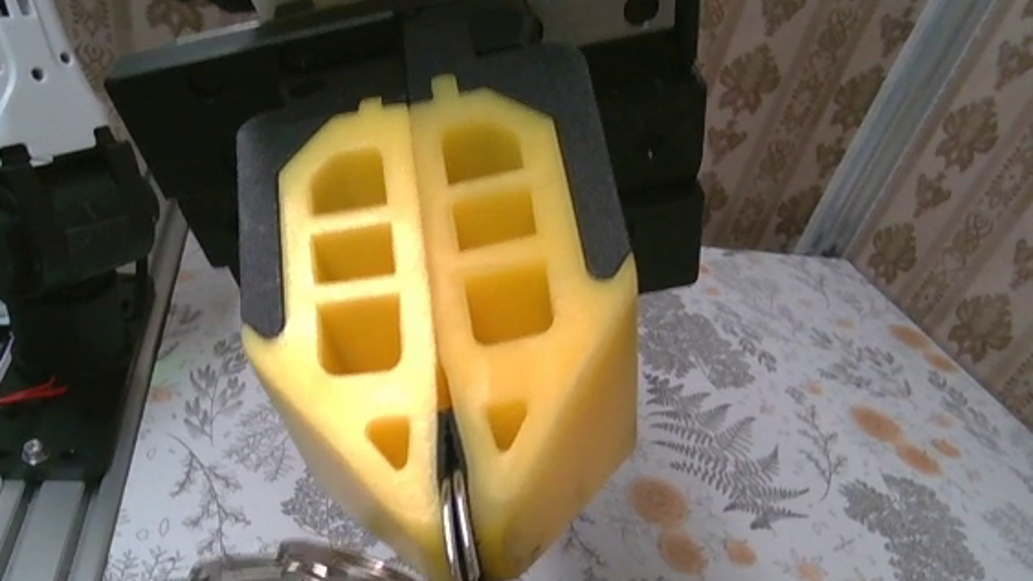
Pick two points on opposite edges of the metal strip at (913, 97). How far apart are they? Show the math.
Actual size ≈ 5.8 cm
Endpoints: (885, 81), (932, 109)
Apparent size = √((932 − 885)² + (109 − 81)²) = 55 px
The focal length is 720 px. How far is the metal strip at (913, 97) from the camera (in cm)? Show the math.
Depth = focal length × actual size ÷ apparent size = 720 × 5.8 ÷ 55 = 75.9 cm
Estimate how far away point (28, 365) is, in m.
0.425
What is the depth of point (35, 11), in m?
0.335
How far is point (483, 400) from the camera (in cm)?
8.4
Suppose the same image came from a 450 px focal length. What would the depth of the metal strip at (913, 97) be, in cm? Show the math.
Depth = focal length × actual size ÷ apparent size = 450 × 5.8 ÷ 55 = 47.5 cm
